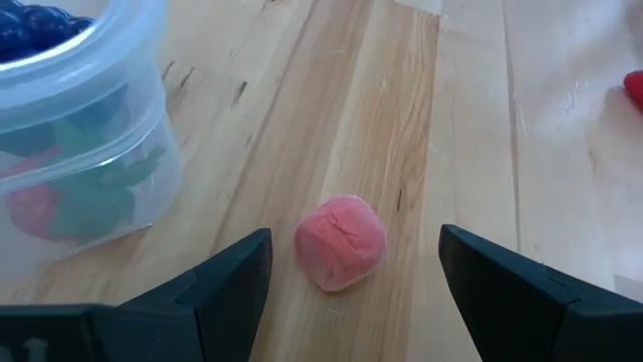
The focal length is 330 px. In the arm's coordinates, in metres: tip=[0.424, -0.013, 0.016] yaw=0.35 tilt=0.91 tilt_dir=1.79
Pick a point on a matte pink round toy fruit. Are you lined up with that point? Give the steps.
Matte pink round toy fruit: at (340, 234)
Where the gripper would land, going straight down: (354, 241)
Offset right in the picture ~ -0.006 m
Offset up in the picture ~ 0.001 m
Picture right, in the arm's axes = (cos(yaw), sin(yaw)) = (cos(0.35), sin(0.35)) = (0.939, 0.343)
Picture up, in the arm's axes = (-sin(yaw), cos(yaw)) = (-0.343, 0.939)
Move = offset right * picture right + offset up * picture up = -0.006 * (0.939, 0.343) + 0.001 * (-0.343, 0.939) = (-0.006, -0.001) m
New position = tip + move = (0.424, -0.013) + (-0.006, -0.001) = (0.418, -0.014) m
Distance to move = sqrt((-0.006)**2 + (-0.001)**2) = 0.006 m
Lined up (within 0.02 m)? 0.006 < 0.02, so yes
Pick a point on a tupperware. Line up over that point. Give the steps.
Tupperware: at (94, 92)
Where the gripper would land, going straight down: (354, 241)
Offset right in the picture ~ -0.057 m
Offset up in the picture ~ -0.002 m
Picture right, in the arm's axes = (cos(yaw), sin(yaw)) = (cos(0.35), sin(0.35)) = (0.939, 0.343)
Picture up, in the arm's axes = (-sin(yaw), cos(yaw)) = (-0.343, 0.939)
Move = offset right * picture right + offset up * picture up = -0.057 * (0.939, 0.343) + (-0.002) * (-0.343, 0.939) = (-0.053, -0.021) m
New position = tip + move = (0.424, -0.013) + (-0.053, -0.021) = (0.371, -0.034) m
Distance to move = sqrt((-0.053)**2 + (-0.021)**2) = 0.057 m
Lined up before the move (within 0.02 m)? 0.057 >= 0.02, so no
